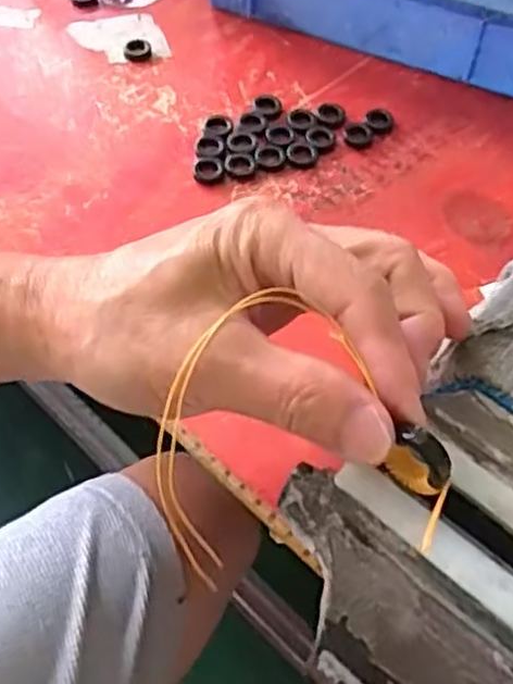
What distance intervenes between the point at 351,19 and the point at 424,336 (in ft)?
1.200

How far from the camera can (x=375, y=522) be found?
0.226 meters

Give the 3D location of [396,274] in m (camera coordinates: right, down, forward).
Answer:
(0.047, -0.023, 0.246)

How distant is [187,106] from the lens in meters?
0.506

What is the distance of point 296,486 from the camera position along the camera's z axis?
0.767 ft

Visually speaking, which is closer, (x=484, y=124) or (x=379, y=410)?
(x=379, y=410)

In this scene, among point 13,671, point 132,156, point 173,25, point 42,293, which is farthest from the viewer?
point 173,25

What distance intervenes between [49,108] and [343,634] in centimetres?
40.5

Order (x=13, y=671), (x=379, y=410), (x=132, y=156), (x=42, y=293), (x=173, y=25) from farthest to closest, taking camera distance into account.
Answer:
(x=173, y=25) > (x=132, y=156) > (x=13, y=671) > (x=42, y=293) > (x=379, y=410)

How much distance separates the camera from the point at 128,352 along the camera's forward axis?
0.227 meters

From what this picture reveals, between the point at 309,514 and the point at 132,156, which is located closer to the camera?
the point at 309,514

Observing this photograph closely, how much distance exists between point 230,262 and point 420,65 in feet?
1.247

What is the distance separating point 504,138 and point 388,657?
38.8 cm

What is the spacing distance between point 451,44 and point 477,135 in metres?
0.068

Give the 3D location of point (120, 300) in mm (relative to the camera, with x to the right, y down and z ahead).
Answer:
(-41, -13, 231)

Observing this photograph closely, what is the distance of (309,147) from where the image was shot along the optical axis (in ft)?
1.586

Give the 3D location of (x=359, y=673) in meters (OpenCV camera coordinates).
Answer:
(0.030, 0.093, 0.229)

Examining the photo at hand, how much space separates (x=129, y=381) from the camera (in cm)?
23.3

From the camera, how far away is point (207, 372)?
223 mm

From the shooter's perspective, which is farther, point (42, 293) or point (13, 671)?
point (13, 671)

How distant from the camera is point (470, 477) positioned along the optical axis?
229 mm

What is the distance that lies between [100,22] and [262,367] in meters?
0.439

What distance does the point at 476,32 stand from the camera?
1.567 feet
